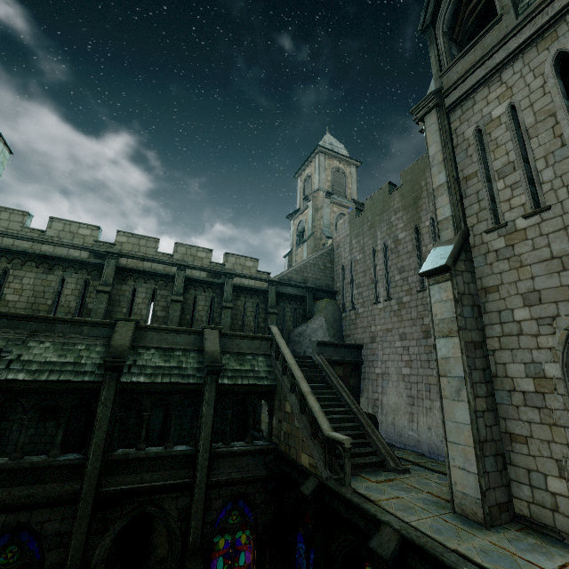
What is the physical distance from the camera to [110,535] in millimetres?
9211

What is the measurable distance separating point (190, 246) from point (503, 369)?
15543mm

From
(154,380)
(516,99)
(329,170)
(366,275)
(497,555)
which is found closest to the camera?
(497,555)

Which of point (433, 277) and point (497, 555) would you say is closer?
point (497, 555)

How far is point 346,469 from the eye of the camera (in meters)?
8.03

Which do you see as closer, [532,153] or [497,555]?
[497,555]

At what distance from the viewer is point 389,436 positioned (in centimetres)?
1342

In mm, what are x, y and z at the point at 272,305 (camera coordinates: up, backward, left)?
(-1344, -18297, 772)

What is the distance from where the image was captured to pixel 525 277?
7.14 metres

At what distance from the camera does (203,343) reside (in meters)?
13.1

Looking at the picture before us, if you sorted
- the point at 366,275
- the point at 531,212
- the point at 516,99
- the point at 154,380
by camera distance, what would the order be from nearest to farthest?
the point at 531,212, the point at 516,99, the point at 154,380, the point at 366,275

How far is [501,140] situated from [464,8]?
8041 millimetres

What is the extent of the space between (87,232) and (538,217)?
1845 cm

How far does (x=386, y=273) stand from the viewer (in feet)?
54.1

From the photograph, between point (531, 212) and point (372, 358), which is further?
point (372, 358)

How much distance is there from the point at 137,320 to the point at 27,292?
6.23m

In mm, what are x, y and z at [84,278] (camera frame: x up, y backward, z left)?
(295, -14547, 10206)

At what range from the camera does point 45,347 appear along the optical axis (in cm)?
1030

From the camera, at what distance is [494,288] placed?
7.77m

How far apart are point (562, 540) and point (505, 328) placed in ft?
14.2

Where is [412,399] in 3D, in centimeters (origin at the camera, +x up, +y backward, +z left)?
(-520, -1286, -577)

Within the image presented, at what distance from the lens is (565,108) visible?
22.8 feet

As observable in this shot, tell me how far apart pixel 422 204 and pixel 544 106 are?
24.5ft
